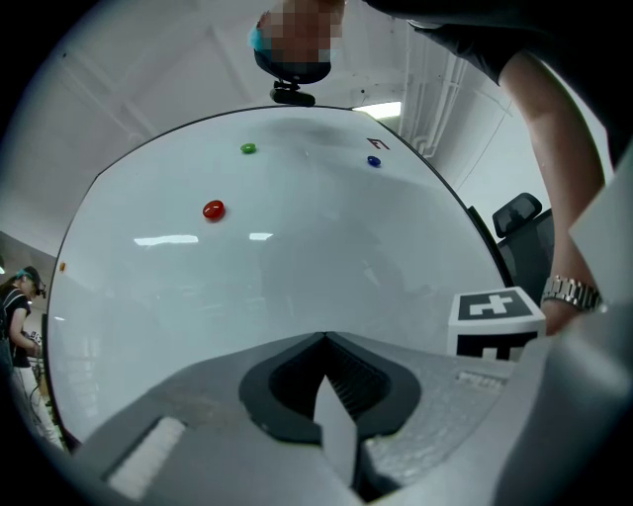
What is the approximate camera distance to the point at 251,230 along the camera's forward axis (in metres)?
0.174

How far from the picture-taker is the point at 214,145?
0.251 meters

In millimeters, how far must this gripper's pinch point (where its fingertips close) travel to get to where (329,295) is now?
47

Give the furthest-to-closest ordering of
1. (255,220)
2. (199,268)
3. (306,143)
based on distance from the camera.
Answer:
1. (306,143)
2. (255,220)
3. (199,268)

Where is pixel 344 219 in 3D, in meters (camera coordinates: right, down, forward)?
(0.035, -0.049, 0.201)

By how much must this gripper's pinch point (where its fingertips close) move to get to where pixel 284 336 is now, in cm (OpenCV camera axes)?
(-4.2, 2.5, 2.3)

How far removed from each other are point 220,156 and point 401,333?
41.9cm

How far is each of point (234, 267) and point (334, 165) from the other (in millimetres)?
243

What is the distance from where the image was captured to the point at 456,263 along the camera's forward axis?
0.203 metres

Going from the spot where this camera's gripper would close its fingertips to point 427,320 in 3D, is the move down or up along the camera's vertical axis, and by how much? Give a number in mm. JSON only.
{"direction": "down", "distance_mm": 30}

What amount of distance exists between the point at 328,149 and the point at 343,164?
0.196ft

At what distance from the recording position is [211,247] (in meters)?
0.158

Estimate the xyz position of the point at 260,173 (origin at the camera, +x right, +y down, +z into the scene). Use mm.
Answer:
(-98, -137, 221)

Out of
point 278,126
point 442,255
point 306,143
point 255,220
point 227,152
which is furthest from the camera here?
point 278,126

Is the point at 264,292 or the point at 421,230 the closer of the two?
the point at 264,292

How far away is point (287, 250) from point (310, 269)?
35mm

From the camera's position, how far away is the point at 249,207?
0.621 ft

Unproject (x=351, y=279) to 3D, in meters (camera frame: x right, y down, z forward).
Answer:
(0.037, 0.027, 0.167)

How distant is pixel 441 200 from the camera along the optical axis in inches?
10.77

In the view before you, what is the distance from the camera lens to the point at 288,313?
0.467 ft

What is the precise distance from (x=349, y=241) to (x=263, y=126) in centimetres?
39.4

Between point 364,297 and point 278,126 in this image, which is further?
point 278,126

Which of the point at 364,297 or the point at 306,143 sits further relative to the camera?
the point at 306,143

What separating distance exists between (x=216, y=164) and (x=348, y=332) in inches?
13.54

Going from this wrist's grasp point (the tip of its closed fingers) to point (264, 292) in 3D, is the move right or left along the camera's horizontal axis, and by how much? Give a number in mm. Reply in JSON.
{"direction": "left", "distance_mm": 65}

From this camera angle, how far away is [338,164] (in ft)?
0.846

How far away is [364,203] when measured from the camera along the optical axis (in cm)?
22.1
